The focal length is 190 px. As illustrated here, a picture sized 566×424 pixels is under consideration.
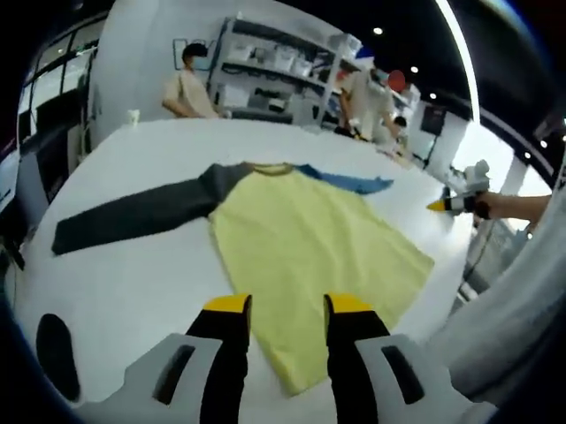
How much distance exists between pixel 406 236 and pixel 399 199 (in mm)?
93

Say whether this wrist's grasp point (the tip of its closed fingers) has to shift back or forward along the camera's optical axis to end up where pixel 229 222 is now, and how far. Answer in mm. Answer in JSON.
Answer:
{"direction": "forward", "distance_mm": 55}

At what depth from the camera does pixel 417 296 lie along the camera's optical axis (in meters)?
0.19

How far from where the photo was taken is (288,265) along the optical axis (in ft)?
0.56

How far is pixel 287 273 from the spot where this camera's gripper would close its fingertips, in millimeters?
40

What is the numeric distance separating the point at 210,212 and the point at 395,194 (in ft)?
1.06

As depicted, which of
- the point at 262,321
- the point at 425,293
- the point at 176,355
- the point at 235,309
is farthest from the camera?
the point at 425,293

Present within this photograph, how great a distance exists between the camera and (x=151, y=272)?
124mm

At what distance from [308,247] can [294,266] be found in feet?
0.09

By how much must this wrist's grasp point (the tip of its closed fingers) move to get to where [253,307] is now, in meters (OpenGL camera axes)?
(-0.026, -0.027, -0.014)

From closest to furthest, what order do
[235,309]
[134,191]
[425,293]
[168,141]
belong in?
[235,309]
[134,191]
[425,293]
[168,141]

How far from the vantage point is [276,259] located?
17.0cm

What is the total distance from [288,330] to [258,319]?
2.7cm

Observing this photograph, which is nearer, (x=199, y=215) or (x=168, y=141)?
(x=199, y=215)

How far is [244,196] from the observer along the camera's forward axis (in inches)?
8.03

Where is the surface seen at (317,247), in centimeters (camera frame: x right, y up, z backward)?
(3.1, -3.6, -19.0)

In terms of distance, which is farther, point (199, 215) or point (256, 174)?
point (256, 174)

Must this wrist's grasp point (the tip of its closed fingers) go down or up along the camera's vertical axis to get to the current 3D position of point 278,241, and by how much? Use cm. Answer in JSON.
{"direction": "up", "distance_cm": 2.3}

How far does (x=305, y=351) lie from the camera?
4.90 inches

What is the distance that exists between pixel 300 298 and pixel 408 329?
14.5 cm

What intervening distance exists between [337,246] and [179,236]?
16.2cm

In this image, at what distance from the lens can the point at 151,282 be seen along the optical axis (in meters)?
0.12

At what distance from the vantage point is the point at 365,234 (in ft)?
0.74

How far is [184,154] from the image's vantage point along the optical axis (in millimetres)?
219

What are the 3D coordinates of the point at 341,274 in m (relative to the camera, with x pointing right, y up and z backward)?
(0.055, -0.062, -0.179)

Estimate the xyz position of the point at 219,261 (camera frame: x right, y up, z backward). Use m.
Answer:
(-0.059, -0.042, -0.153)

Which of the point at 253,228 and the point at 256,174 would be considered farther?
the point at 256,174
